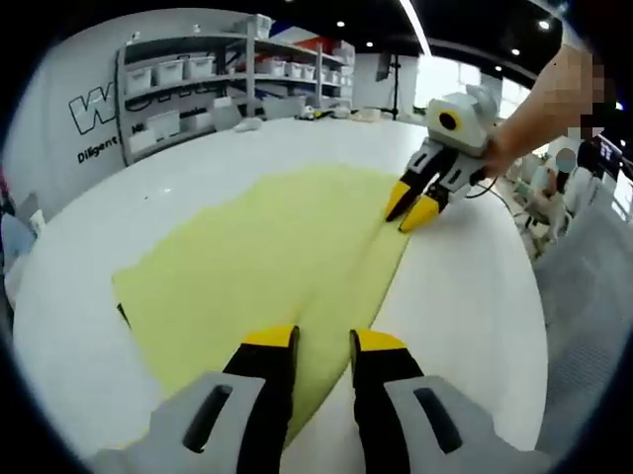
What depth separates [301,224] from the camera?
21.7 centimetres

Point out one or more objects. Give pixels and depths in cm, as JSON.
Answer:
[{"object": "pale yellow garment", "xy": [267, 256], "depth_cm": 17.7}, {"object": "round white table", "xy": [475, 297], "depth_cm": 14.0}]

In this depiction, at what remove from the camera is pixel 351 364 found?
0.335 feet

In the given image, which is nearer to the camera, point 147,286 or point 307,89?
point 147,286

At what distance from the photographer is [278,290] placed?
0.148 meters

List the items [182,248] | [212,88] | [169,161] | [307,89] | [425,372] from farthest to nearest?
[307,89]
[212,88]
[169,161]
[182,248]
[425,372]

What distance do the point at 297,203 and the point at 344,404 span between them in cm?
21.4

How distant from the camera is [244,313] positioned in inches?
5.10

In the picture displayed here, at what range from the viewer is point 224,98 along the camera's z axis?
70.19 inches

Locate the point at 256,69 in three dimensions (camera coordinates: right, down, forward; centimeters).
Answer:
(-91.3, -238.0, 219.3)

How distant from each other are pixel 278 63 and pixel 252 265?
315.4cm

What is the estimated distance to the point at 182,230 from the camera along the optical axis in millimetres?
203

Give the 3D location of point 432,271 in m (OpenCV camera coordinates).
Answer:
(0.100, 0.031, 0.168)

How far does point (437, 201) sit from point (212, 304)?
0.235m

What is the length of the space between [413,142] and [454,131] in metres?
0.591

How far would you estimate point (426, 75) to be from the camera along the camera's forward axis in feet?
12.186

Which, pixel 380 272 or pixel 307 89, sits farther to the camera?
pixel 307 89

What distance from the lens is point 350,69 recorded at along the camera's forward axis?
3819 mm
